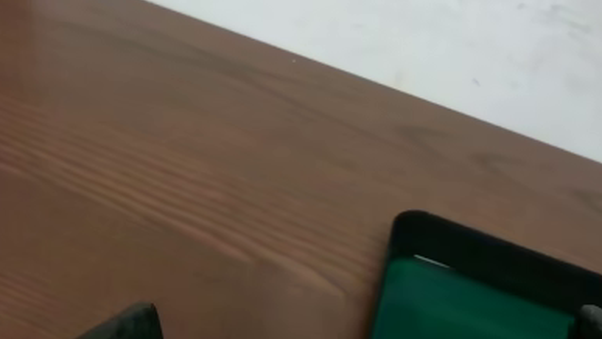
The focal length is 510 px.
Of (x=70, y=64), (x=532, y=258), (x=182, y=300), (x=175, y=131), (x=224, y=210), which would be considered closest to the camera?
(x=182, y=300)

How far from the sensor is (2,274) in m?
0.291

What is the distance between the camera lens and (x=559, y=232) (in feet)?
1.414

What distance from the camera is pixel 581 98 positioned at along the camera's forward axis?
1.748ft

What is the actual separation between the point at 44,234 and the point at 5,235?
0.063 ft

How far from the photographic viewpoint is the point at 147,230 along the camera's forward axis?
0.337m

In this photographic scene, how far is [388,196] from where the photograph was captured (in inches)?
16.64

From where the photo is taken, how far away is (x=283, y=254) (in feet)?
1.130

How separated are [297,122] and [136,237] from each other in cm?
20.9

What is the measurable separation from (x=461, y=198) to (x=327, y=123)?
150 mm

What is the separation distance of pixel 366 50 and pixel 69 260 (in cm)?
40.3

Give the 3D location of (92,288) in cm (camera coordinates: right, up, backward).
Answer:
(-11.2, -6.5, -29.4)

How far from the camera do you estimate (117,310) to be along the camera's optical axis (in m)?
0.286

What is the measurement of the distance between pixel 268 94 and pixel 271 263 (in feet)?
0.773

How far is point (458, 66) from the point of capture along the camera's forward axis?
56.3cm

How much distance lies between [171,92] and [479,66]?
33.3cm

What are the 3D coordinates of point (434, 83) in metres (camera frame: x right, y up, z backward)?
(0.159, 0.103, -0.583)

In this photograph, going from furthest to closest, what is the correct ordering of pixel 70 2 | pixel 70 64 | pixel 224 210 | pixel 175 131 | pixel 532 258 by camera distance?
pixel 70 2, pixel 70 64, pixel 175 131, pixel 224 210, pixel 532 258

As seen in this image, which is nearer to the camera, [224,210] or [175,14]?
[224,210]

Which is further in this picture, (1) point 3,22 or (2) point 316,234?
(1) point 3,22

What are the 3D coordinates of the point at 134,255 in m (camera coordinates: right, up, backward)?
(-0.098, -0.051, -0.319)

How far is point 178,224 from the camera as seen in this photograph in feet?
1.140
